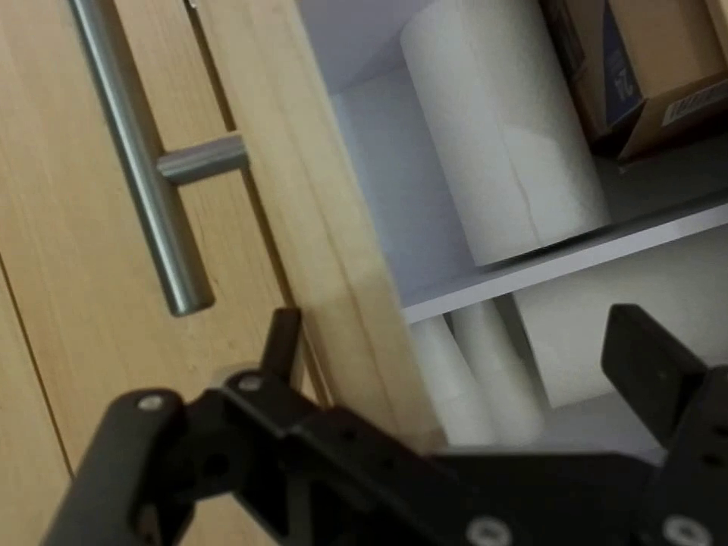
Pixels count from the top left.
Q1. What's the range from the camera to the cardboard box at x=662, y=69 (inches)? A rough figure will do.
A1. About 17 in

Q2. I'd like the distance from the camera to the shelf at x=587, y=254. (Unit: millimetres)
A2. About 517 mm

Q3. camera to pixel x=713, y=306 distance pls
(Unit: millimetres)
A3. About 561 mm

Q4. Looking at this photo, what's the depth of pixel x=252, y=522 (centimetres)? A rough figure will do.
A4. About 49 cm

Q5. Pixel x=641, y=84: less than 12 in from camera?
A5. No

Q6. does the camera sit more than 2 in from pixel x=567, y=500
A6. Yes

